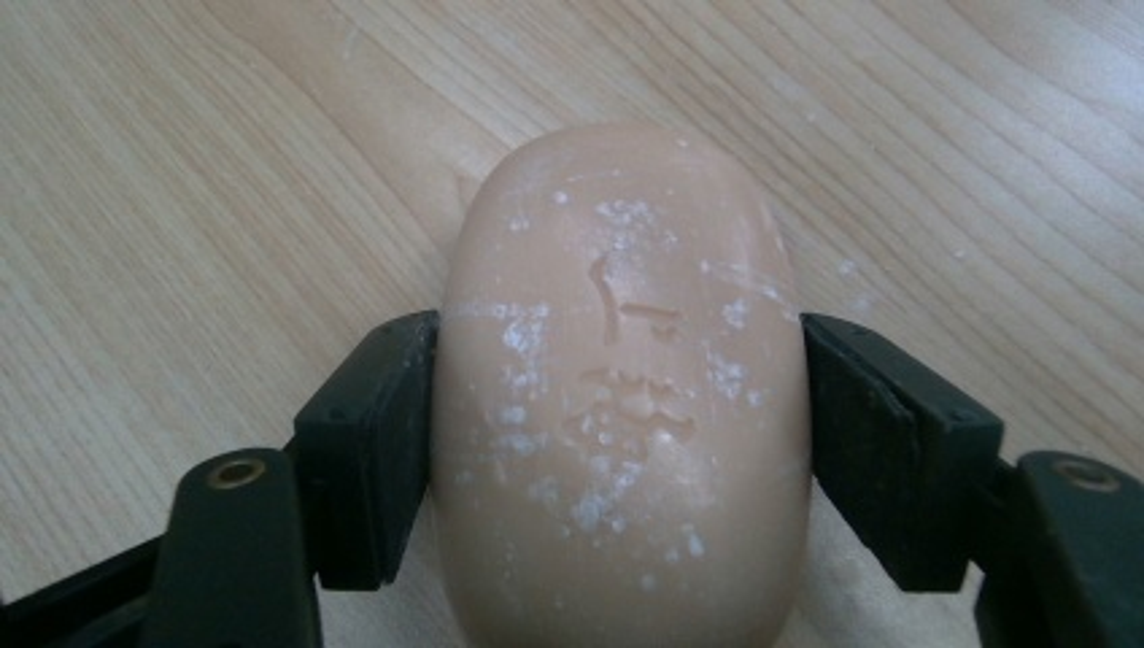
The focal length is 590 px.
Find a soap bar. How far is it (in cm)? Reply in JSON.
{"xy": [621, 419], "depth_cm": 6.9}
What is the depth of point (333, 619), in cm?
9.6
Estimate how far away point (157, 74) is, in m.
0.130
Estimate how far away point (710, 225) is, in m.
0.079
